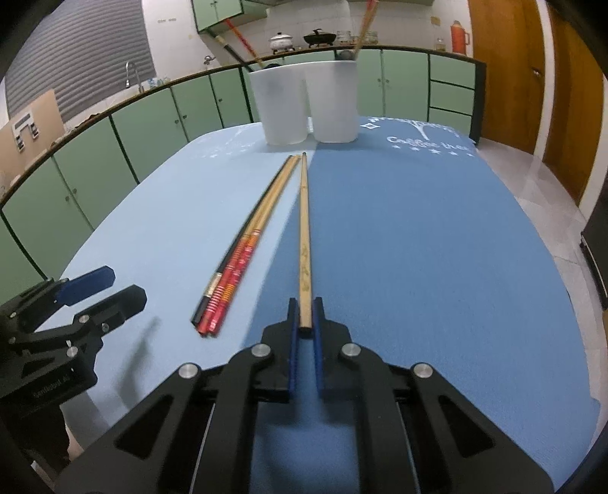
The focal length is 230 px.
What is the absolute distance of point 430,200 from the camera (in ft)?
0.626

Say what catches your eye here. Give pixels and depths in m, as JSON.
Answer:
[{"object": "blue tablecloth", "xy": [418, 247], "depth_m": 0.154}]

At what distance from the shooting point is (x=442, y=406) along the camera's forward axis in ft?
0.165

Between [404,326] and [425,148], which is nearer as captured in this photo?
[404,326]

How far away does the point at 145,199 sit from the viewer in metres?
0.283

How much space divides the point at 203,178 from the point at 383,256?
10.02 inches

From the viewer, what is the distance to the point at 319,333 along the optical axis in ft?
0.307

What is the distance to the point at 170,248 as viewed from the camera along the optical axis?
0.190 meters

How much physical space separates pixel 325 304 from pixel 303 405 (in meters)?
0.059

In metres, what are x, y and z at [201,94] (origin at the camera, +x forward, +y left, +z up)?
(1.415, 0.824, 1.217)

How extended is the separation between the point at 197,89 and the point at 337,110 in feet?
5.711

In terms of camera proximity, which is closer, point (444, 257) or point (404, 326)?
point (404, 326)

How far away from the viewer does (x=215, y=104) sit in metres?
1.589

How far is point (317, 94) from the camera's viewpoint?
0.265 m

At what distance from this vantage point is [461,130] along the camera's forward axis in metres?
1.390

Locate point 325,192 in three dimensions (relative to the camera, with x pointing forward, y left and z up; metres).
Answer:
(0.217, -0.019, 0.053)

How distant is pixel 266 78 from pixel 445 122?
6.008 ft

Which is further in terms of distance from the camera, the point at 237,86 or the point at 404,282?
the point at 237,86
